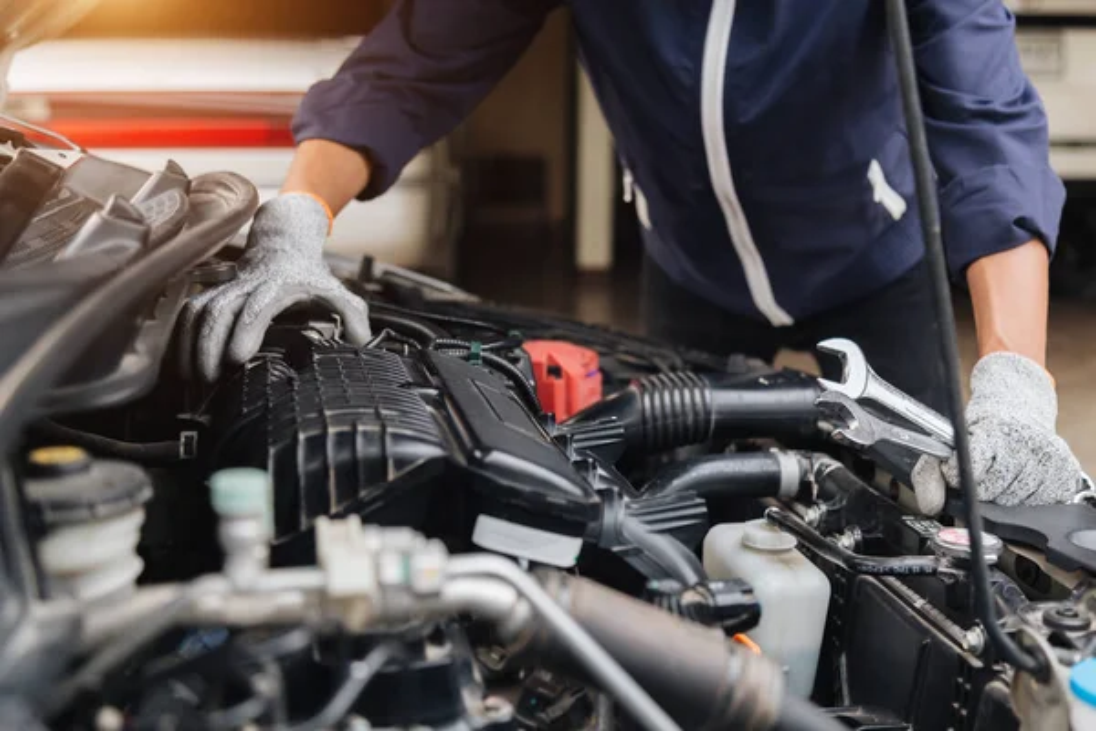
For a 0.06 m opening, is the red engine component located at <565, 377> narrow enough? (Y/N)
N
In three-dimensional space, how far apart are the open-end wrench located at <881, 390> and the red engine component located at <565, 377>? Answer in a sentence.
The Euclidean distance from the open-end wrench located at <881, 390> to the red engine component located at <565, 377> measures 0.45 m.
